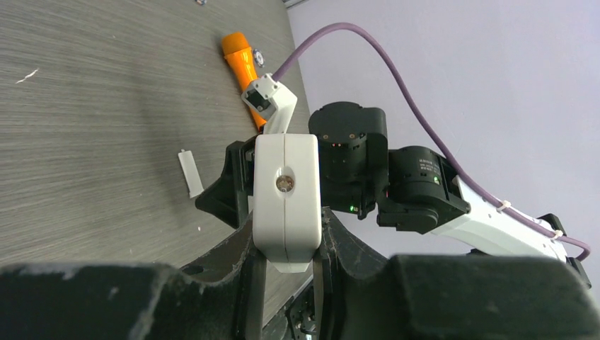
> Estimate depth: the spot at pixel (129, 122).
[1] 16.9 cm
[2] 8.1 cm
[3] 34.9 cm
[3] 34.9 cm
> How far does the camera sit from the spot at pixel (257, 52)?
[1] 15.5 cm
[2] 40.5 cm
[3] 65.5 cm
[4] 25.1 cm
[3] 65.5 cm
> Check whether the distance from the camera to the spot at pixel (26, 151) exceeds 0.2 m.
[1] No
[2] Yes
[2] Yes
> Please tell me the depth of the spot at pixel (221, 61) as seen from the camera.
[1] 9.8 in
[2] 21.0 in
[2] 21.0 in
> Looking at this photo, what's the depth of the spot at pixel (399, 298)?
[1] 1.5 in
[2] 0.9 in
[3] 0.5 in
[1] 1.5 in
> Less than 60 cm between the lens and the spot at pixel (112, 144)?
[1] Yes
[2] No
[1] Yes
